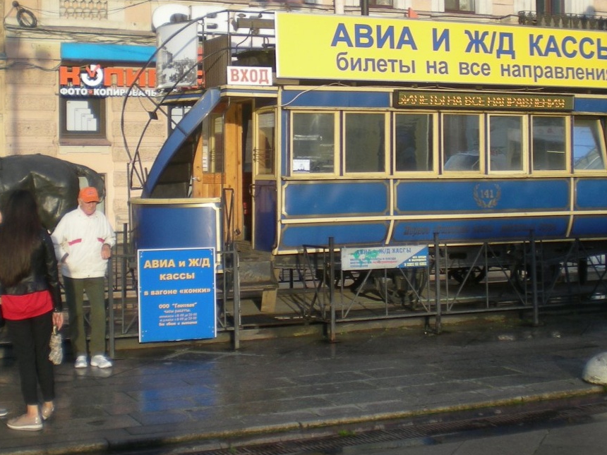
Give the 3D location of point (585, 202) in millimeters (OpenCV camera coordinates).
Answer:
(4144, -365, 14514)

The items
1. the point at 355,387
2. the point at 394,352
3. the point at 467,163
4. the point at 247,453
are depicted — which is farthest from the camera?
the point at 467,163

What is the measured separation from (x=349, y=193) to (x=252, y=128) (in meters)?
1.66

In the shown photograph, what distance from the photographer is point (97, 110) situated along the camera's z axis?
24621mm

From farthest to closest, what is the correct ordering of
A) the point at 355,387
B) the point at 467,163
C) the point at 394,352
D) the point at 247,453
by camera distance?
the point at 467,163 → the point at 394,352 → the point at 355,387 → the point at 247,453

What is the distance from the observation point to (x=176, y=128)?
13377 mm

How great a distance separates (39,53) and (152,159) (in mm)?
3714

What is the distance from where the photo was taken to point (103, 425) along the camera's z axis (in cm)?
817

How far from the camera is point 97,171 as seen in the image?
81.5 ft

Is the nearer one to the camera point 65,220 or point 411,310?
point 65,220

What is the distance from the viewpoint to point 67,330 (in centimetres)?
1169

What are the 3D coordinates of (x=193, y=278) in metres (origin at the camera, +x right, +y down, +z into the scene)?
(-1.23, 0.57, 11.05)

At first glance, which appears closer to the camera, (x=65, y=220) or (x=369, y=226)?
(x=65, y=220)

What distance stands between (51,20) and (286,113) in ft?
42.8

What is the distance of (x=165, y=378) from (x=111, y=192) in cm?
1515

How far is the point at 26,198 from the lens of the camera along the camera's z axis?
786 cm

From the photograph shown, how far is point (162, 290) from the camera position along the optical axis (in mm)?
10949

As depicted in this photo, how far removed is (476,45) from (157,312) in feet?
19.4

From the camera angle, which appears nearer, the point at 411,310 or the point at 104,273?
the point at 104,273

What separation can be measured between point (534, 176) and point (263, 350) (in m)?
5.08

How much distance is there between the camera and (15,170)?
12967 mm

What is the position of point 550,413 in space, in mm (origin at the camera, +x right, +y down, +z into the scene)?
(2199, 1647, 8873)

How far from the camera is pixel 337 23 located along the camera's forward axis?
12.6m
